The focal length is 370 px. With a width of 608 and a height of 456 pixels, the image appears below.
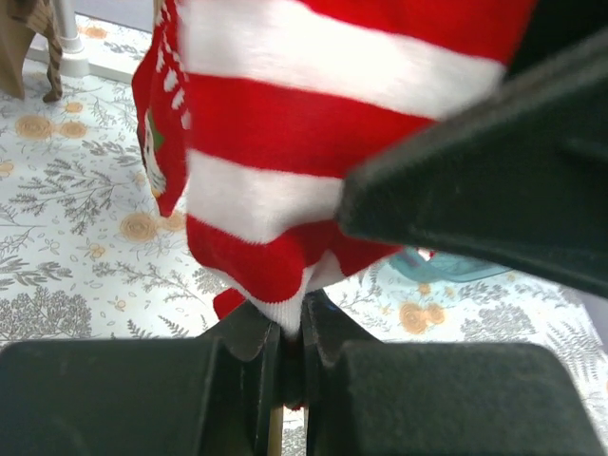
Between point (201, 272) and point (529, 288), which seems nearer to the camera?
point (201, 272)

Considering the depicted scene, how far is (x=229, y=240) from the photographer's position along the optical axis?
89 millimetres

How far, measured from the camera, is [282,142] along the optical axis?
7.8 centimetres

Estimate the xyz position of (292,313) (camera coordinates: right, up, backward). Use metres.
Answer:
(-0.001, -0.020, -0.093)

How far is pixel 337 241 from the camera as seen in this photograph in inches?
3.80

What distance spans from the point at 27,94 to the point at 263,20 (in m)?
0.54

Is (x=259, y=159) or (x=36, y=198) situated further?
(x=36, y=198)

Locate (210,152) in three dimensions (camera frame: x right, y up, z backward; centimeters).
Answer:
(-1.8, 1.7, -7.9)

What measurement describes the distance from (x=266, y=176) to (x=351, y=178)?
24mm

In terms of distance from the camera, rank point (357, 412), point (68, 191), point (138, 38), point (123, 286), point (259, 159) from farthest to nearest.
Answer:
point (138, 38) > point (68, 191) > point (123, 286) > point (259, 159) > point (357, 412)

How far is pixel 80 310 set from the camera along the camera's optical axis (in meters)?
0.36

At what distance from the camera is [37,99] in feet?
1.53

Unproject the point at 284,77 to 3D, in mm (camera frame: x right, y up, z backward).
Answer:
(-2, 29, -71)

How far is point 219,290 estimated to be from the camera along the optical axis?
0.42 meters

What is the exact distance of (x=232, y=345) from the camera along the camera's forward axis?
73mm

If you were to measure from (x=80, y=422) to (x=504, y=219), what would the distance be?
70mm

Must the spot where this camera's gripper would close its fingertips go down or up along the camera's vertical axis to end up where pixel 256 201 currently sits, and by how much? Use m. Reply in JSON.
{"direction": "up", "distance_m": 0.025}

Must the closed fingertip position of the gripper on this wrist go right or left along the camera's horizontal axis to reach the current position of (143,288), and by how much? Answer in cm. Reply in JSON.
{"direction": "left", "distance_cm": 16.1}

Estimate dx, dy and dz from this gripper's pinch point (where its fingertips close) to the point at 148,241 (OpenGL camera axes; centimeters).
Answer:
(-16.7, 0.6, -27.4)

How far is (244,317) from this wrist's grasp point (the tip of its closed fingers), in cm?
5.9

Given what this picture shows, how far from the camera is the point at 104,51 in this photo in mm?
546

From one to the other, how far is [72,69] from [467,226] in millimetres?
583

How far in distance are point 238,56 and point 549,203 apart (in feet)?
0.21

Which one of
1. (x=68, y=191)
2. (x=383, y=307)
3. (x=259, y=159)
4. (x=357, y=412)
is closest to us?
(x=357, y=412)

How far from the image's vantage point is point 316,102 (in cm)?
7.4

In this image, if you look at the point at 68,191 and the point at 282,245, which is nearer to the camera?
the point at 282,245
